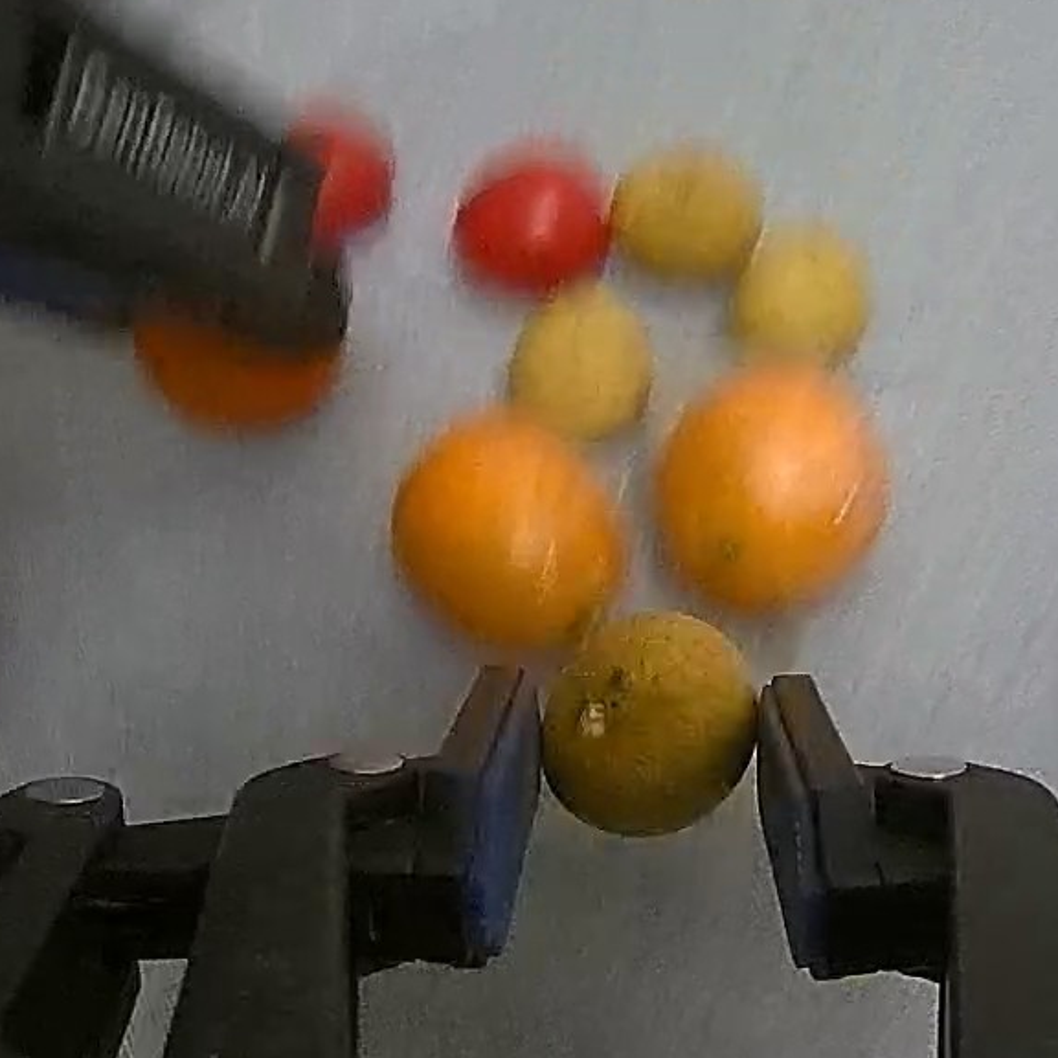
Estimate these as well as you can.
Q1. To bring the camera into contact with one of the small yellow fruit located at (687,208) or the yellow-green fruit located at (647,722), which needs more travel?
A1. the small yellow fruit

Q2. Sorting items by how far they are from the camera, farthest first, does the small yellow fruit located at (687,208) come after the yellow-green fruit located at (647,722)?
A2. no

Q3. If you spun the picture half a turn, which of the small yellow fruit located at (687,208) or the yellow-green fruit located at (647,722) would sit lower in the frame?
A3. the small yellow fruit

